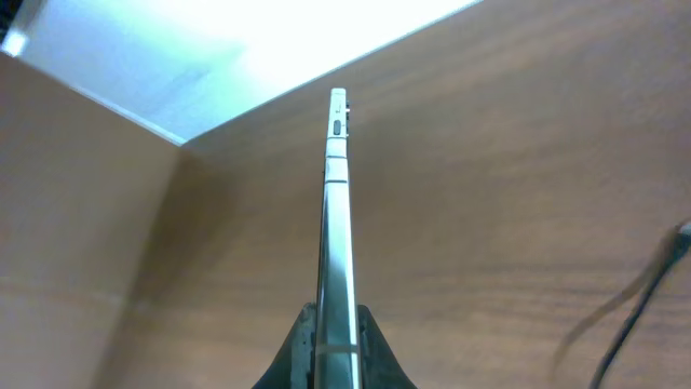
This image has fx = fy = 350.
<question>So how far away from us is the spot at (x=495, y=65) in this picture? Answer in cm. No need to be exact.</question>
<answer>42 cm</answer>
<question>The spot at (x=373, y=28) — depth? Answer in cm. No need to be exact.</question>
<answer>55 cm</answer>
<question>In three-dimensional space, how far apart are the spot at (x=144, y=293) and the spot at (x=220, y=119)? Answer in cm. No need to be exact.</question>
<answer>42 cm</answer>
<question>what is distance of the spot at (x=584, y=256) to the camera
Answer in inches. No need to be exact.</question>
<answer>11 in</answer>
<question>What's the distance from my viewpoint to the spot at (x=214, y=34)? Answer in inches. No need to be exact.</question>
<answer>24 in</answer>
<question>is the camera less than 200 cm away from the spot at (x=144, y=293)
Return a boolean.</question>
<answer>True</answer>
